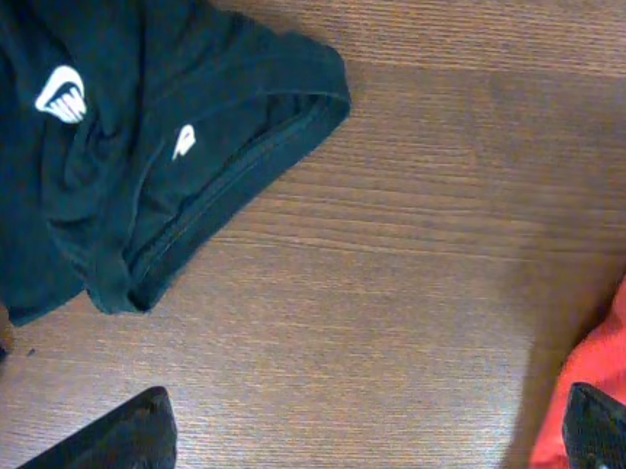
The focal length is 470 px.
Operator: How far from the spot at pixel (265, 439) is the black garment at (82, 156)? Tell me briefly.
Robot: My estimate is 18.5 centimeters.
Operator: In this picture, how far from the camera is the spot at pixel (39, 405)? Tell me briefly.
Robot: Close to 29.5 centimeters.
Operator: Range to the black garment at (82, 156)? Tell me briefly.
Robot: The camera is 25.4 centimeters from the black garment at (82, 156).
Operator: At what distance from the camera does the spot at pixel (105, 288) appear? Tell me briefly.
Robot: Looks like 26.6 centimeters.
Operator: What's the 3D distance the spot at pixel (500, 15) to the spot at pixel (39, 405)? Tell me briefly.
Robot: roughly 34.4 centimeters
